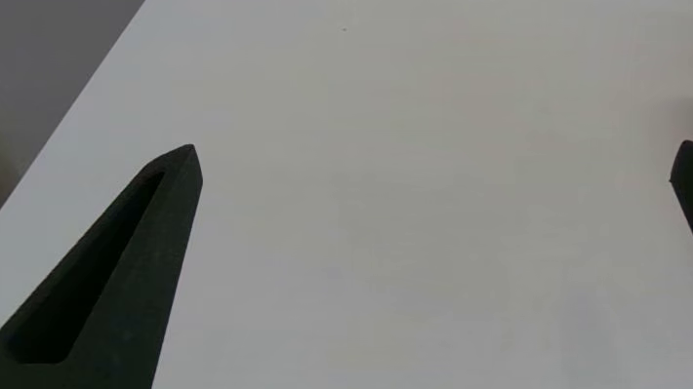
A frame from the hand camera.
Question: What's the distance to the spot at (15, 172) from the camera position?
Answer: 111.6 cm

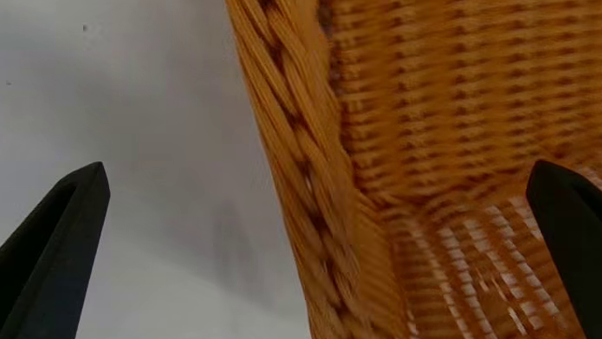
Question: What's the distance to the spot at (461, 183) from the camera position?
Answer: 23.6 cm

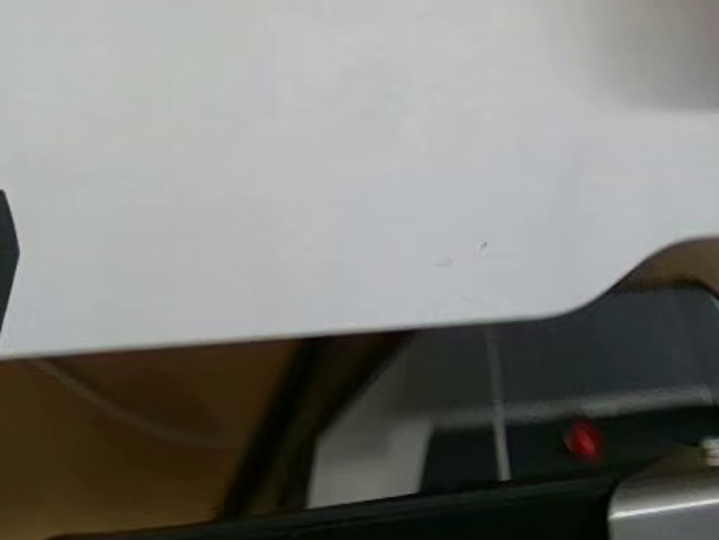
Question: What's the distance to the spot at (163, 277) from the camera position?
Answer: 35.7 cm

